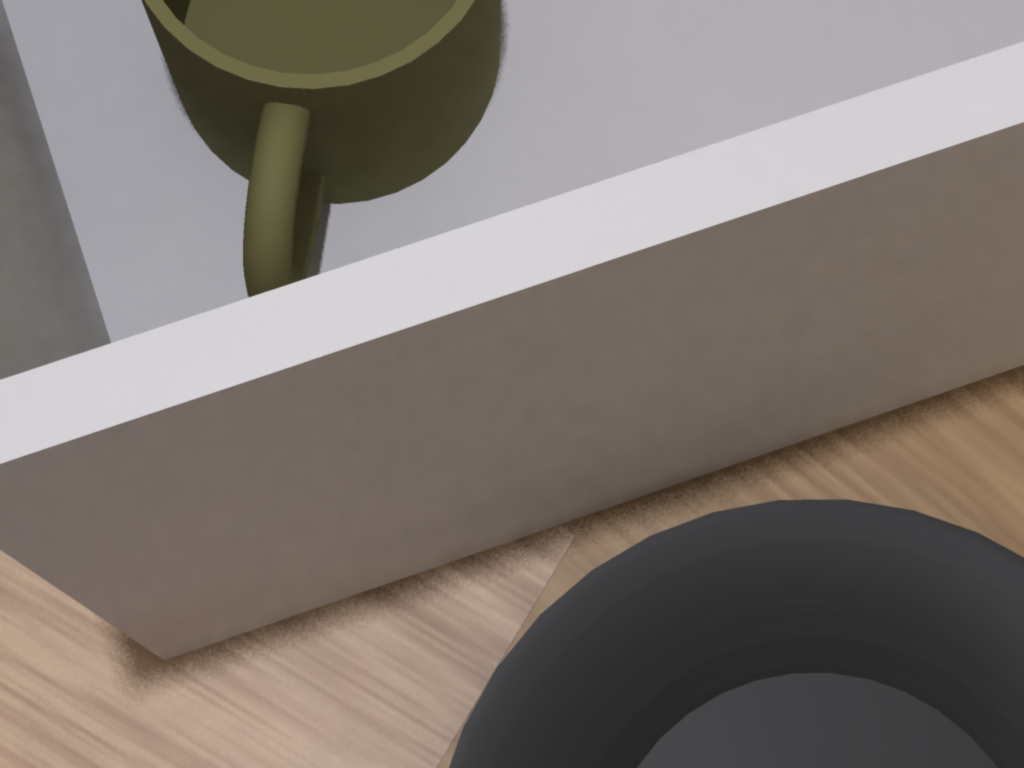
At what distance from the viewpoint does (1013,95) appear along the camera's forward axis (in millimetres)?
290

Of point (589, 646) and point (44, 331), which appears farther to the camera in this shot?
point (589, 646)

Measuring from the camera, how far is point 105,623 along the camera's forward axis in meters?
0.493

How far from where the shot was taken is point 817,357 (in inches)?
15.97

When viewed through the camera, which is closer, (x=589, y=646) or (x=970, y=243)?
(x=970, y=243)

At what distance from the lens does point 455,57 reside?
1.497 feet

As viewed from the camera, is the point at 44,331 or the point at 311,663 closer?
the point at 44,331

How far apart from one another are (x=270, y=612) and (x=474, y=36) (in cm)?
13.0

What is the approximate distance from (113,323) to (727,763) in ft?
0.554

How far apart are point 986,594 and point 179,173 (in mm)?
205

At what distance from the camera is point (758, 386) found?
0.414 meters

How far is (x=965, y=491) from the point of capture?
0.503 metres

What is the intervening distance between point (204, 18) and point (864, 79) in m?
0.154

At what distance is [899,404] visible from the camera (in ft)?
1.643

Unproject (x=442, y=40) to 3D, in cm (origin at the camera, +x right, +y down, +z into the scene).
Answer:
(-1.4, -6.8, 44.0)

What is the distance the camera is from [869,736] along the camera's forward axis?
487mm

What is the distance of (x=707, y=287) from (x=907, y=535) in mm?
183

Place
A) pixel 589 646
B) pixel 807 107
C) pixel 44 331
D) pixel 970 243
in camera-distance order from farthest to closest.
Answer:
pixel 807 107 → pixel 589 646 → pixel 44 331 → pixel 970 243

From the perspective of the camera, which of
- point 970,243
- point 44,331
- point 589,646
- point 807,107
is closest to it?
point 970,243

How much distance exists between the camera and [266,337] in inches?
11.08

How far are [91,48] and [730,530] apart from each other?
18.6 cm

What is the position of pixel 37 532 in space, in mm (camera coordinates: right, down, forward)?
(-69, 22, 323)

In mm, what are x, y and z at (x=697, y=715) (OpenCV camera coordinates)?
(41, 73, 487)
